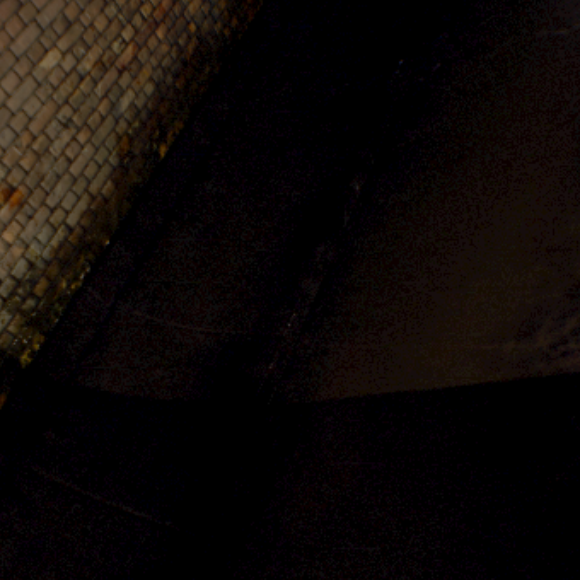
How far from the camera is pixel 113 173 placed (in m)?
4.11

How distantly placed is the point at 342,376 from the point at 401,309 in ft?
1.60

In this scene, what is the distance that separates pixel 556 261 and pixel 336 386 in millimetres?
1181

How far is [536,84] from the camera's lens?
3.81 m

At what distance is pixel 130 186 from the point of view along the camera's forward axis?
4.23 meters

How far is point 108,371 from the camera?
3.50m

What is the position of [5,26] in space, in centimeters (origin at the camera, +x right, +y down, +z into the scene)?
(-184, -166, 352)

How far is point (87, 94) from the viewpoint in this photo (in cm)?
399

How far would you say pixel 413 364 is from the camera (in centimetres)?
280

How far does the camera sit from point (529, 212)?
311 cm

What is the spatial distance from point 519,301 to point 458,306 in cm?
28

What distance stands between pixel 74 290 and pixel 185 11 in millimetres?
2636

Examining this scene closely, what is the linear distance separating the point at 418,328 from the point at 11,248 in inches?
101

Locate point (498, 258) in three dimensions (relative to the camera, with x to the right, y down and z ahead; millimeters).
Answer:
(1033, -128, 2994)

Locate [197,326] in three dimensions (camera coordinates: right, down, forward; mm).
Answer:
(-639, 266, 3631)

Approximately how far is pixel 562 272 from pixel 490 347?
48 centimetres

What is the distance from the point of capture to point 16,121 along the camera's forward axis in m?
3.52

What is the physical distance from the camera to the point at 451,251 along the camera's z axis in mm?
3196
